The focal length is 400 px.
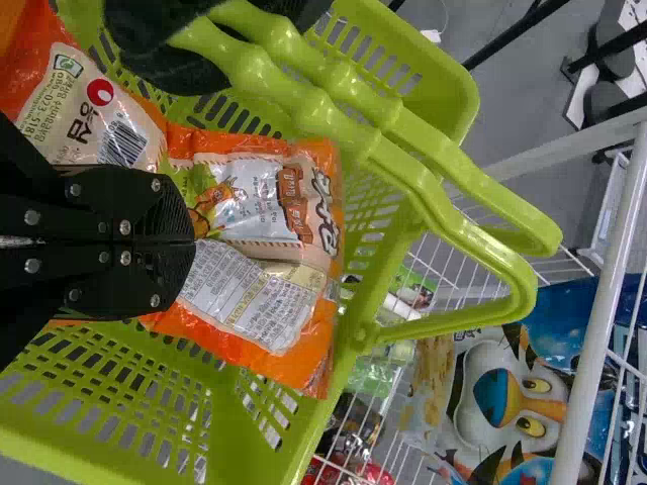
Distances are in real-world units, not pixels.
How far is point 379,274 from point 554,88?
1991 mm

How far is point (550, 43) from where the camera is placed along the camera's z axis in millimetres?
1862

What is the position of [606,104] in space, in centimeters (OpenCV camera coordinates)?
(137.2, -67.2, 194.8)

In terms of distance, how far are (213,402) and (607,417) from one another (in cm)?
35.5

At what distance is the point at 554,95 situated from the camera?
6.010ft

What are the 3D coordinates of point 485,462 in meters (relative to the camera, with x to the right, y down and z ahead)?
(0.151, 0.213, 0.377)

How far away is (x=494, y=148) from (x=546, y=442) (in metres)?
1.466

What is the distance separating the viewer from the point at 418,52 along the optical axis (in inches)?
12.19

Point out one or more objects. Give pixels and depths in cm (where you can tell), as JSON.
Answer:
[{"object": "orange snack bag", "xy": [262, 304]}, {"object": "green basket", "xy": [122, 467], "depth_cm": 24.0}]

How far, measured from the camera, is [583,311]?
1.241 ft

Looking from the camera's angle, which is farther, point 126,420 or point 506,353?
point 506,353

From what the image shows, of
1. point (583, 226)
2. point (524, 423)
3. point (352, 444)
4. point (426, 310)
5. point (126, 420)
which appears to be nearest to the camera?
point (126, 420)

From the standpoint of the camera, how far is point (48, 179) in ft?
0.353

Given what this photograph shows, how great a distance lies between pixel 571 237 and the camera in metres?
1.751

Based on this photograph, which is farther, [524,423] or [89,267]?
[524,423]

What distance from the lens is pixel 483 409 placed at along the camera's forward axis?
39.8 centimetres

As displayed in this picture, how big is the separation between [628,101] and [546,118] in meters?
0.491

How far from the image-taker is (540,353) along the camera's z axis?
1.278 ft
